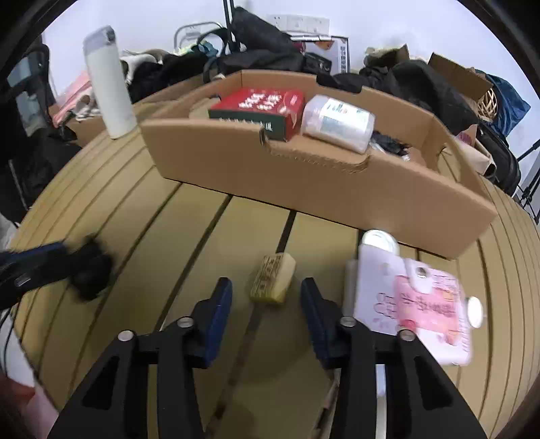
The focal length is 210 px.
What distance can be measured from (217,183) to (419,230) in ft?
0.566

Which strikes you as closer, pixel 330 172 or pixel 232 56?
pixel 330 172

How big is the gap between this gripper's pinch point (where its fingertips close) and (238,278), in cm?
2.1

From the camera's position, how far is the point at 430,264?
0.137 meters

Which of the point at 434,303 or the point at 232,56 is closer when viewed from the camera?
the point at 434,303

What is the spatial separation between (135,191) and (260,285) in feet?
0.566

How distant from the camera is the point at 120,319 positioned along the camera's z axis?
0.114 meters

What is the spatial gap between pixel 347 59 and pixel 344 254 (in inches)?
30.17

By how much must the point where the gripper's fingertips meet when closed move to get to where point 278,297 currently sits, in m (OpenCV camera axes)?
(0.006, 0.002, -0.016)

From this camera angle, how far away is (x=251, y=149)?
0.439 ft

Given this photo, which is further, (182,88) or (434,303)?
(182,88)

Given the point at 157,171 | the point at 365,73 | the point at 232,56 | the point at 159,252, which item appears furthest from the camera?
the point at 365,73

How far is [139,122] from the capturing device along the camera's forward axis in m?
0.319

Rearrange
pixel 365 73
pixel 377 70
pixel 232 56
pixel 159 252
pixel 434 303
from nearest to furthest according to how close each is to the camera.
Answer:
1. pixel 434 303
2. pixel 159 252
3. pixel 232 56
4. pixel 377 70
5. pixel 365 73

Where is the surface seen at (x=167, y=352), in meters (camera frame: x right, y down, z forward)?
(-0.034, 0.043, 0.057)

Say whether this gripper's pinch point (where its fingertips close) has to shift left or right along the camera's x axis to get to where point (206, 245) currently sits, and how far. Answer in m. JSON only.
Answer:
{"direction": "left", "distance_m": 0.047}

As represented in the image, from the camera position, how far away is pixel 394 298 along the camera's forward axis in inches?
3.81

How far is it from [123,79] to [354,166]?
1.285 ft

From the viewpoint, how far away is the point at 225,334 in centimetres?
11.4

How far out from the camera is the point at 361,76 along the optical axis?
0.454m

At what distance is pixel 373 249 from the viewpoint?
0.408 ft

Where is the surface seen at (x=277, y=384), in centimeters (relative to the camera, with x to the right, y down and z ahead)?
(0.6, 8.9, 9.4)

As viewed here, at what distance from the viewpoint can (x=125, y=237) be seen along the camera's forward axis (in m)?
0.157

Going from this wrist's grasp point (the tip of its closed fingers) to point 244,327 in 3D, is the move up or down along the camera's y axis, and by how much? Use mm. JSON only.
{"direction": "down", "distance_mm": 23}

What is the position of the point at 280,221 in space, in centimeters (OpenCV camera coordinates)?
(1.2, -0.6, 16.4)

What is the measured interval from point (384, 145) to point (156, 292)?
0.966 ft

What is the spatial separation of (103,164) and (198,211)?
222mm
